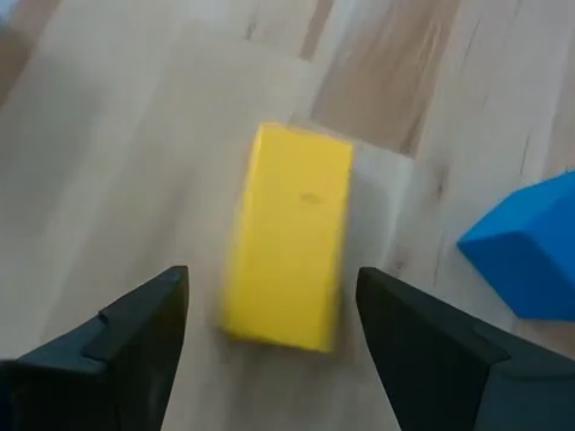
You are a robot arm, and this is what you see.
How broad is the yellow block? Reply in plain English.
Something like 29 mm.

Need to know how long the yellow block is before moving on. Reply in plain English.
That's around 59 mm.

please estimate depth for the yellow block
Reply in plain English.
Its depth is about 104 mm.

